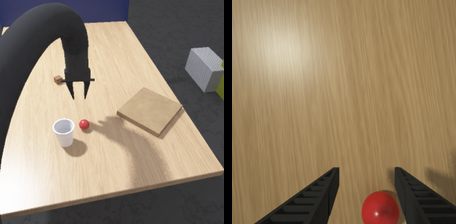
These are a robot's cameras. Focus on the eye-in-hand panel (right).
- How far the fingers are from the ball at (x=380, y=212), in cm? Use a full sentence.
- Measured from the fingertips, the ball at (x=380, y=212) is 7.5 cm away.
